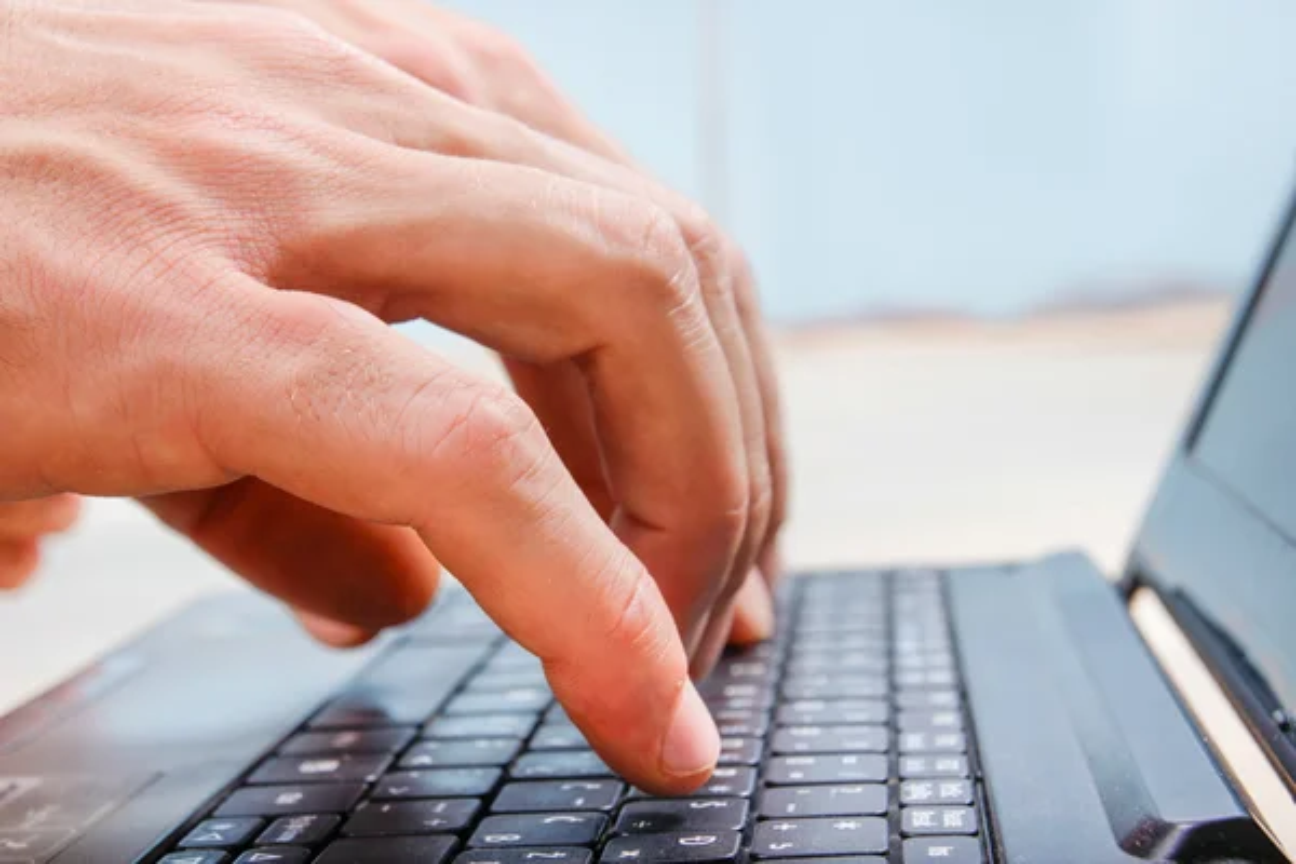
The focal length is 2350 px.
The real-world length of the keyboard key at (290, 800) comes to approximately 0.7 inches.
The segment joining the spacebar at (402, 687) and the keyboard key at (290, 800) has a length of 2.0 inches.
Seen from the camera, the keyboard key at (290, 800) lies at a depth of 10.5 inches.
